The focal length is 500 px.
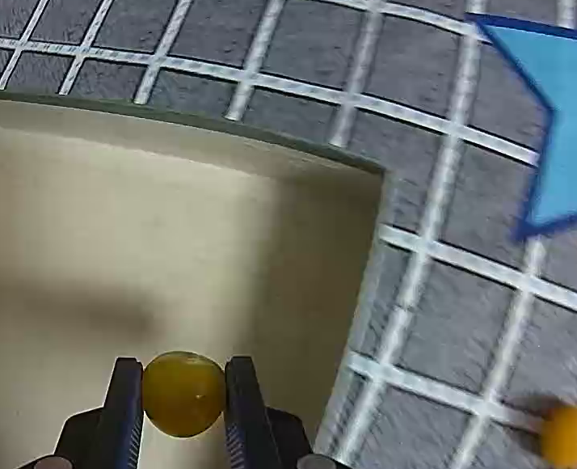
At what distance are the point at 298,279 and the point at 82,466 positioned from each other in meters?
0.102

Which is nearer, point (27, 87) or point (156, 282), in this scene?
point (156, 282)

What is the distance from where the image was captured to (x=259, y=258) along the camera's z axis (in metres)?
0.166

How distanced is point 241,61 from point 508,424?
0.161 meters

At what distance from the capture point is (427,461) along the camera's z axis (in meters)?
0.149

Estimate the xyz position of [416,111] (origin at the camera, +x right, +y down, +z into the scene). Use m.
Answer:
(0.047, -0.043, 0.169)

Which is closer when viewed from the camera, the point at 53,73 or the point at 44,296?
the point at 44,296

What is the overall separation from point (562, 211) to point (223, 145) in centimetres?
12.0

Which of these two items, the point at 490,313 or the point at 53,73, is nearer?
the point at 490,313

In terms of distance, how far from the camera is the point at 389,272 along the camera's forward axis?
0.530ft

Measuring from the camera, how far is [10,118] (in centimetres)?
17.7

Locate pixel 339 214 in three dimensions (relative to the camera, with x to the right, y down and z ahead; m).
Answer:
(0.017, -0.007, 0.165)

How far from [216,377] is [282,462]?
3.4cm

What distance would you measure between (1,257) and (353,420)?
0.150 m

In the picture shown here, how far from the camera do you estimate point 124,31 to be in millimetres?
193

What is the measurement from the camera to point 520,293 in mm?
154

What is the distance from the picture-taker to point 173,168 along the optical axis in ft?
0.575

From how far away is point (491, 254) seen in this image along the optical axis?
6.22 inches

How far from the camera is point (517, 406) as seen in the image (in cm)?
14.8

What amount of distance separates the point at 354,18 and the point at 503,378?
139mm

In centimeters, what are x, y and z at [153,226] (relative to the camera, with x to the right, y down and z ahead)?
(-4.8, -0.3, 17.3)
